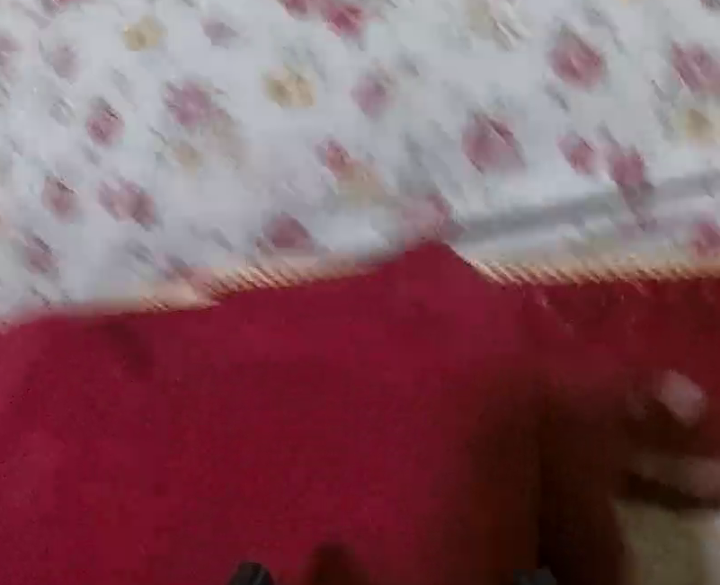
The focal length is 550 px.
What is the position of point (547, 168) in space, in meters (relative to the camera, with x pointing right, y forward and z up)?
(0.087, 0.248, 0.062)

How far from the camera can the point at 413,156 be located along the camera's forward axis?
10.33 inches

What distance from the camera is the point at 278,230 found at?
0.960ft

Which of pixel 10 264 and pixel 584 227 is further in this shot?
pixel 10 264

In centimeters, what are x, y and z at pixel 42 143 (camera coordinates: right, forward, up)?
(-20.1, 30.6, 10.8)

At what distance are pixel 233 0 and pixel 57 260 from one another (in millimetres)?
197

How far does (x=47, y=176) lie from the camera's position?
1.022ft

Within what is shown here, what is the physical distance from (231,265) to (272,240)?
0.102 feet

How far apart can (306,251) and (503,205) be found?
0.344ft

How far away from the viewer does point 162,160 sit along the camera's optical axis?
0.292m

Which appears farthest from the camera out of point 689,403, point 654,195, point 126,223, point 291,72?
point 126,223

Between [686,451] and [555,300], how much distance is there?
9.9cm

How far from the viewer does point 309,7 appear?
0.852 ft

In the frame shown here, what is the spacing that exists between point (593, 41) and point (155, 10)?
229 millimetres

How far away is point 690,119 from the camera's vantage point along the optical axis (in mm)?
224

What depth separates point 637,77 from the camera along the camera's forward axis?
0.747 ft

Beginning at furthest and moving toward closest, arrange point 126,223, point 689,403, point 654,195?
point 126,223 → point 654,195 → point 689,403

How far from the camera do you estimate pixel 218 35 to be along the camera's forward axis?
27.0 cm

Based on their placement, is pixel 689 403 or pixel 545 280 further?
pixel 545 280

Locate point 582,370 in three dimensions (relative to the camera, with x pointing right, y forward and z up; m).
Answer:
(0.099, 0.231, -0.032)

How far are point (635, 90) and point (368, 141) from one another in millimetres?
131

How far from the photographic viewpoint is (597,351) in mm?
239
